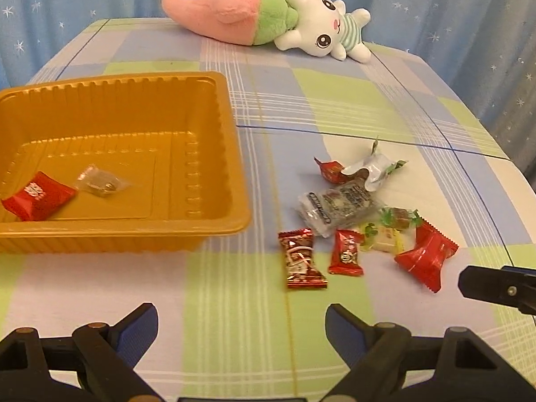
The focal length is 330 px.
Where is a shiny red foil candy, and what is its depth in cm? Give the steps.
Location: (343, 260)
Endpoints: (345, 274), (349, 230)
Size in pixels = √((349 - 345)² + (274 - 230)²) = 44 px
Actual size ≈ 3.8 cm
Depth = focal length × actual size / size in pixels = 330 × 3.8 / 44 = 28.5 cm
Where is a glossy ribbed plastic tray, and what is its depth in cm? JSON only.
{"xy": [163, 131], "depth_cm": 35.8}
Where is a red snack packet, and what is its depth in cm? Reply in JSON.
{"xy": [42, 196], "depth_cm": 25.5}
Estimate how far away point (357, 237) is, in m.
0.277
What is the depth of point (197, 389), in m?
0.205
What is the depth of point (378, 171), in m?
0.324
